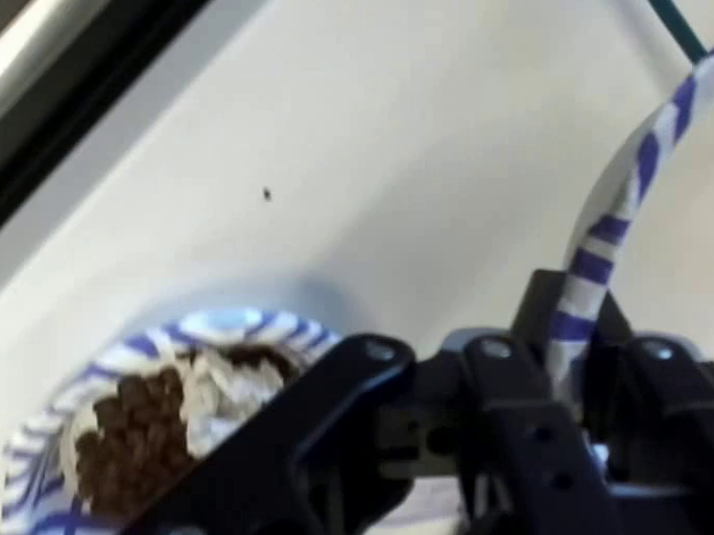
What's the z-distance of the surface at (x=486, y=230) from the camera? Say it as you would aloud.
Fourteen inches.
which is nearer, the surface at (x=638, y=102) or the surface at (x=174, y=230)
The surface at (x=174, y=230).
Where along the depth axis is the surface at (x=157, y=37), counting from the camera? Say it as you would aloud.
Twelve inches.
the camera and the surface at (x=60, y=438) less than 7 inches apart? Answer yes or no.
No.
How far is the surface at (x=21, y=232) from me, looking through this camera? Say it as you would aloud.
Eleven inches.
what is distance of the surface at (x=245, y=267) to the camera
Say it as you would aloud.
Twelve inches.
